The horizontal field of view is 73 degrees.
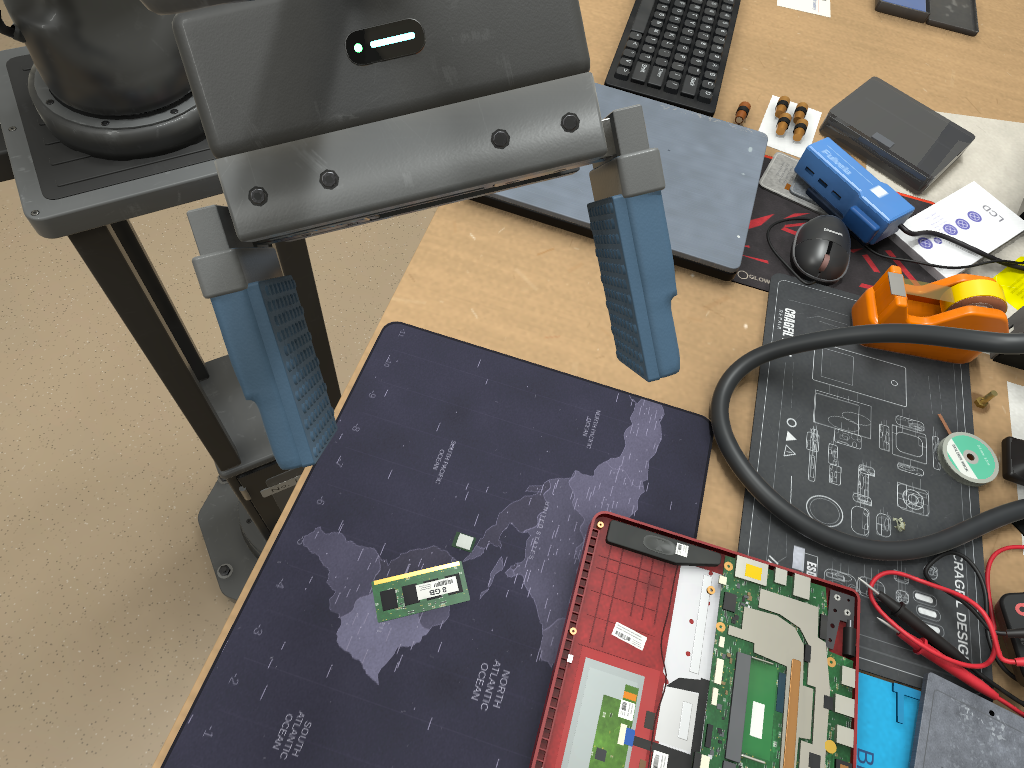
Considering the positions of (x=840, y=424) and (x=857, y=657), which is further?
(x=840, y=424)

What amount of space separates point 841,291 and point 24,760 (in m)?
1.32

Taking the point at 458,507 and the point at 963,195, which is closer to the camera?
the point at 458,507

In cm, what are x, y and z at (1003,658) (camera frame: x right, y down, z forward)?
(35.1, 19.6, 49.5)

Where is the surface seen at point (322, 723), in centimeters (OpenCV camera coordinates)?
(-12.6, 22.5, 45.9)

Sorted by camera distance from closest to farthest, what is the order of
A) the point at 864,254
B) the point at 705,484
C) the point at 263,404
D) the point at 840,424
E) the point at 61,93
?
the point at 263,404 → the point at 61,93 → the point at 705,484 → the point at 840,424 → the point at 864,254

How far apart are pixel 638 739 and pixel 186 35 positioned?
46.6cm

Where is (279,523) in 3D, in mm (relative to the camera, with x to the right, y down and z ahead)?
(-177, 106, 526)

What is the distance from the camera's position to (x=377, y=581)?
50.8cm

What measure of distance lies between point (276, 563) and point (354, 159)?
0.41 meters

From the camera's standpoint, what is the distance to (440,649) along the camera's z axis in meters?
0.49

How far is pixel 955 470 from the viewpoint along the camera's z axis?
1.949 feet

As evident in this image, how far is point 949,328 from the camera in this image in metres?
0.53

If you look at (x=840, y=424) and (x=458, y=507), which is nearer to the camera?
(x=458, y=507)

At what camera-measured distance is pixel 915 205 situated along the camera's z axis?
0.78 m

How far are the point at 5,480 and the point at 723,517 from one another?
131.7 cm

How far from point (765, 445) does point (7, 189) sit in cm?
181.4

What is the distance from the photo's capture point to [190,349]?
84.5 centimetres

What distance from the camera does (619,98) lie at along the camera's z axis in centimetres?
79.2

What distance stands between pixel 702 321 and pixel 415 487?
0.32m

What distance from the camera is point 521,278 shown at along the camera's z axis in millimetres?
672

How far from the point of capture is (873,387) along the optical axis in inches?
25.24

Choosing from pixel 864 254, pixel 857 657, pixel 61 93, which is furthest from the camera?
pixel 864 254
